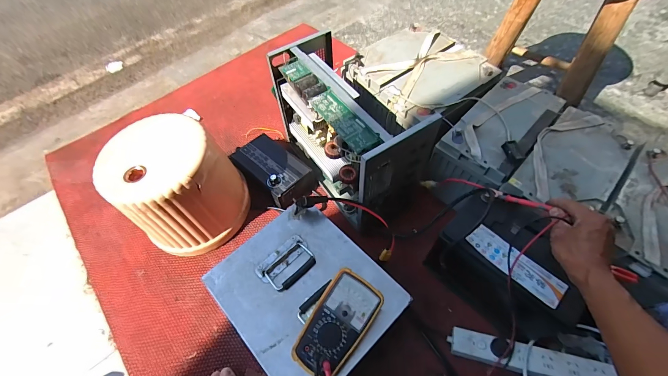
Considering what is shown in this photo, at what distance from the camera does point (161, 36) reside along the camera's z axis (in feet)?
4.828

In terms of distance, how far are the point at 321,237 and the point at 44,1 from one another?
80.41 inches

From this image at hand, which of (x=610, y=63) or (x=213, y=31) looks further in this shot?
(x=213, y=31)

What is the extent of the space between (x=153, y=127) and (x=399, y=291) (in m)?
0.648

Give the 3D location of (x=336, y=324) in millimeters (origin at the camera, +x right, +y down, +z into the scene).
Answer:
(5, 220, 482)

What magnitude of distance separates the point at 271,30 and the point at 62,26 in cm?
102.9

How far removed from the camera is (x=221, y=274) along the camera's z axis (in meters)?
0.578

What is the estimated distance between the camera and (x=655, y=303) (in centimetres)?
52.2

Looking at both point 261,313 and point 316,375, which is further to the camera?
point 261,313

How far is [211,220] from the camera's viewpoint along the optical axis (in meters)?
0.726

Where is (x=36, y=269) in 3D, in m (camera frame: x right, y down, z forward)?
(-0.775, 0.212, 0.776)

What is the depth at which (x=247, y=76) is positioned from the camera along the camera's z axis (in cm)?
117.6

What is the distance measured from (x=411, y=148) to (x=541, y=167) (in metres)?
0.287

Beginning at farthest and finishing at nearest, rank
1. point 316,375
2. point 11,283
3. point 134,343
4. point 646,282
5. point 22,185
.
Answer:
point 22,185 → point 11,283 → point 134,343 → point 646,282 → point 316,375

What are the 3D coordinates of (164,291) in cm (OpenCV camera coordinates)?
(-41.7, 25.6, 73.3)

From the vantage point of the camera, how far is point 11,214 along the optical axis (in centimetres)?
86.6

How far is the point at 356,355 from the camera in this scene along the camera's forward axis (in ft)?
1.629

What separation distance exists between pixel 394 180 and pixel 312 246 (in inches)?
9.01

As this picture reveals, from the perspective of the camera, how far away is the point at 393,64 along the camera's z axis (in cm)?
84.4

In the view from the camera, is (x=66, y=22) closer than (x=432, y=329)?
No

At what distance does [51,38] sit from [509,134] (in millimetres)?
1991

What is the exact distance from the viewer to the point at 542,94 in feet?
2.491

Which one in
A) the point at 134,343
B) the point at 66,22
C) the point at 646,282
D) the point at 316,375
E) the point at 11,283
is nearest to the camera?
the point at 316,375
